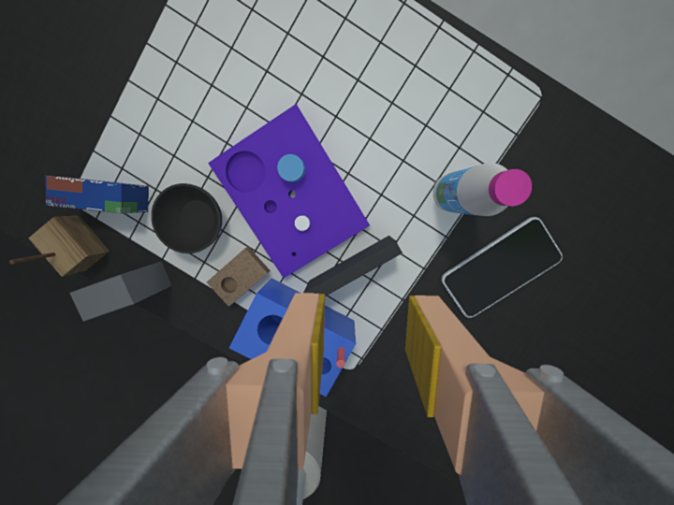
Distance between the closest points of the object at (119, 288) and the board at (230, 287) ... 0.057 m
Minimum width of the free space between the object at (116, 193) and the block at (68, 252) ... 0.015 m
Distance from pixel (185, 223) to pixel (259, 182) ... 0.114 m
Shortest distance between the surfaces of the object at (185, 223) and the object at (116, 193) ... 0.025 m
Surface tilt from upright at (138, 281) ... 0 degrees
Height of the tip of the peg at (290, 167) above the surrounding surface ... 0.020 m
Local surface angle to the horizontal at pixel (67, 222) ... 90 degrees
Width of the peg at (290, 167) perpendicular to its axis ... 0.032 m
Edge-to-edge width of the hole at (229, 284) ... 0.022 m
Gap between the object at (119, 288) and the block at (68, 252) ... 0.034 m
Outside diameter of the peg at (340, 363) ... 0.009 m
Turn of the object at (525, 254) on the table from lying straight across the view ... 35 degrees
